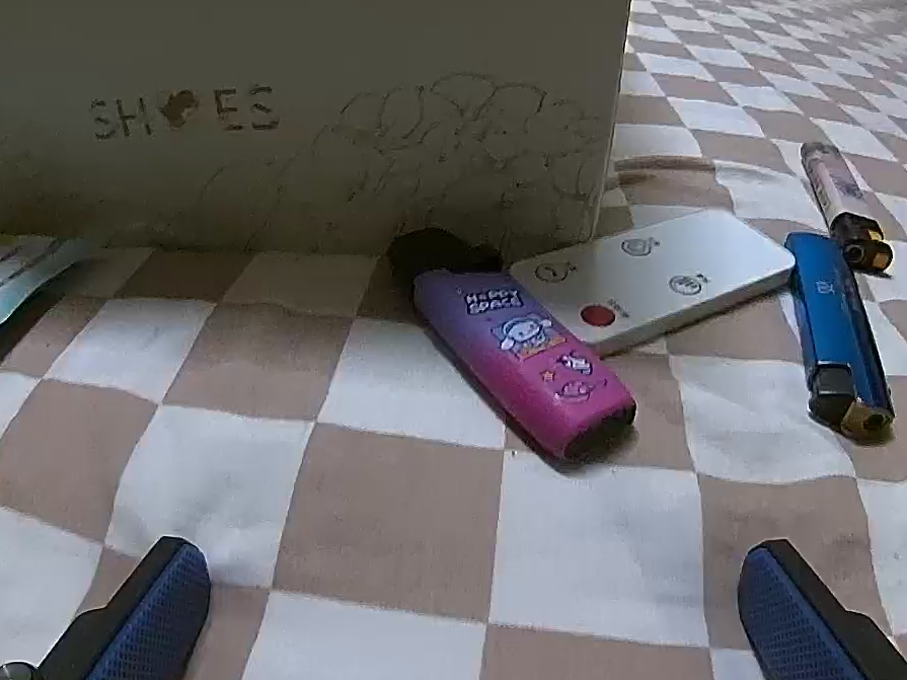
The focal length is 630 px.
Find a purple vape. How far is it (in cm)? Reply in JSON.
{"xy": [524, 359], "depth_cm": 13.1}
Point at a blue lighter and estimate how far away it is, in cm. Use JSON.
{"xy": [837, 328], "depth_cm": 14.4}
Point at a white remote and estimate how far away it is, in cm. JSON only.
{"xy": [656, 287], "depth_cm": 16.1}
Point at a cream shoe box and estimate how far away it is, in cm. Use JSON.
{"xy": [249, 65], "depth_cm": 14.2}
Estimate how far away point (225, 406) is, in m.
0.131
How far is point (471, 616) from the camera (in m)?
0.098
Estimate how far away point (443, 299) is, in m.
0.148
